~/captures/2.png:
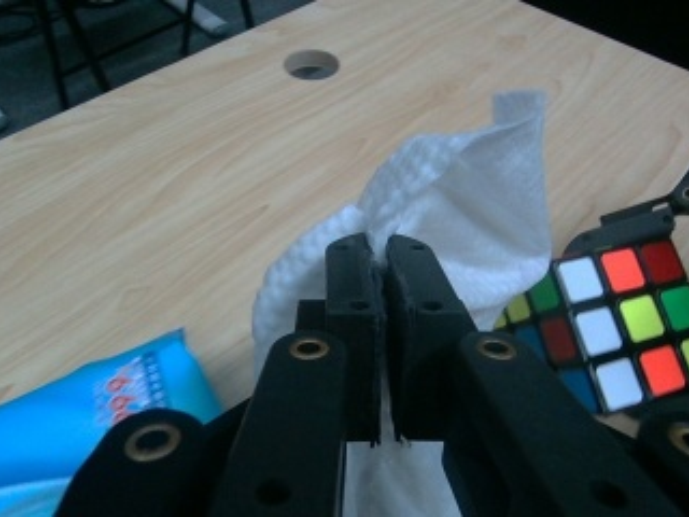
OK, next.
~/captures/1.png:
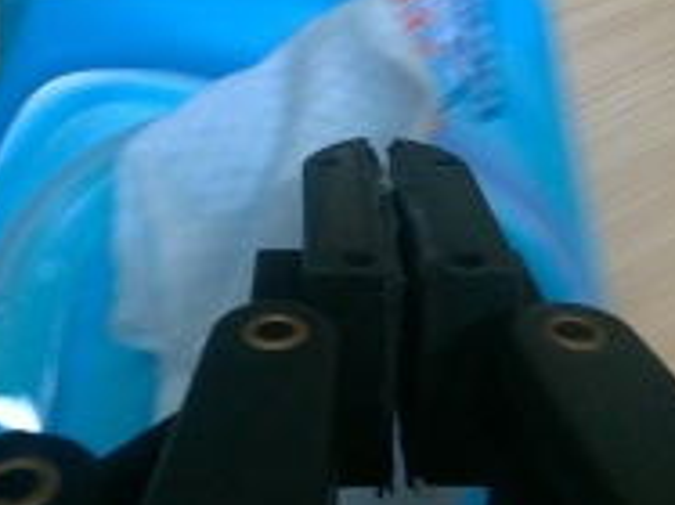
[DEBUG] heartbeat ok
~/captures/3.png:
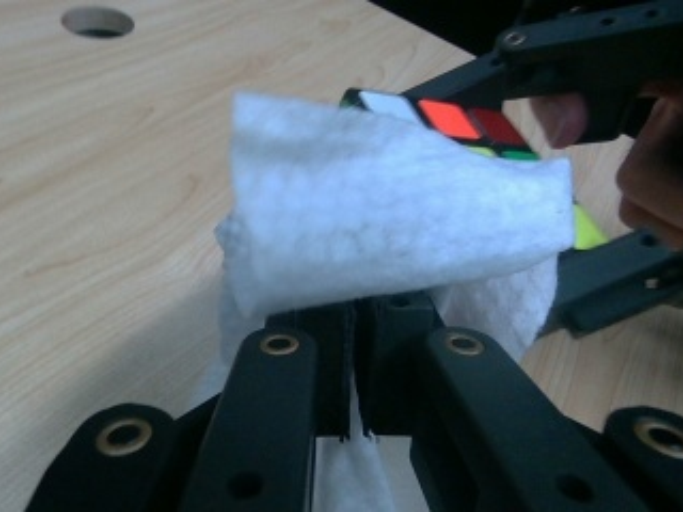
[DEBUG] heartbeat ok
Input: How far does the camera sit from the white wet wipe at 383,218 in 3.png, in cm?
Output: 7.7 centimetres
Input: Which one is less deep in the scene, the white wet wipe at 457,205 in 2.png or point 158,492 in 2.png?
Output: Point 158,492 in 2.png
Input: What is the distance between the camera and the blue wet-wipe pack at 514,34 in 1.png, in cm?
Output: 14.7 centimetres
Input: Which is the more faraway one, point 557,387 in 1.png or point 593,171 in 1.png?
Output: Point 593,171 in 1.png
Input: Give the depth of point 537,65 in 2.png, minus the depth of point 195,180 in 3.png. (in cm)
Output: 18.1 centimetres
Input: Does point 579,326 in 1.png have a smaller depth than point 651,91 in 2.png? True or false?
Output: True
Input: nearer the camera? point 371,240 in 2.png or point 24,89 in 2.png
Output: Point 371,240 in 2.png
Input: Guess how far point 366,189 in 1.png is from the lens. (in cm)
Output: 9.6 centimetres
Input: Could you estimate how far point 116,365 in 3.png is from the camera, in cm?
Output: 17.3 centimetres
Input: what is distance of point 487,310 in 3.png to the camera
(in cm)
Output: 8.5 centimetres
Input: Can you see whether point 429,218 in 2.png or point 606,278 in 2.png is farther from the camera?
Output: Point 606,278 in 2.png
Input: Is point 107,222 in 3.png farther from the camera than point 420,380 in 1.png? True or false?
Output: True
